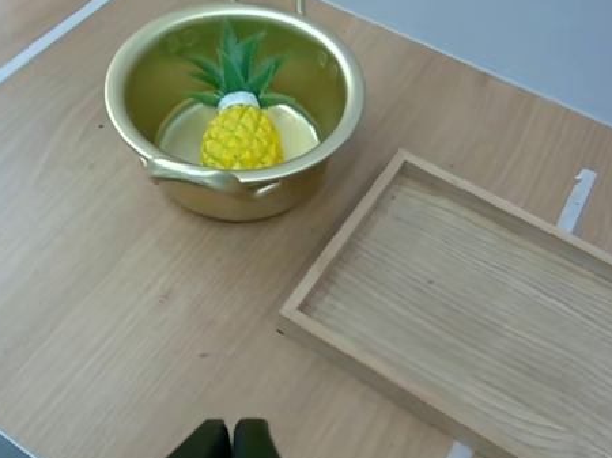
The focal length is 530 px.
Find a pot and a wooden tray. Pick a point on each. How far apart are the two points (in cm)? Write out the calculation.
Pot: at (158, 120), depth ≈ 38.3 cm
Wooden tray: at (566, 362), depth ≈ 32.5 cm
Offset across the image ≈ 31.7 cm
Depth offset = 38.3 − 32.5 = 5.8 cm
Total distance = √(offset across the image² + depth offset²) = √(31.7² + 5.8²) = 32.2 cm
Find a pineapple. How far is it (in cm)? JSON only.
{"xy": [242, 140], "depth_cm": 34.4}
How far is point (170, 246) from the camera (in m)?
0.360
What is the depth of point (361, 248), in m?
0.357
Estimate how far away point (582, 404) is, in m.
0.313
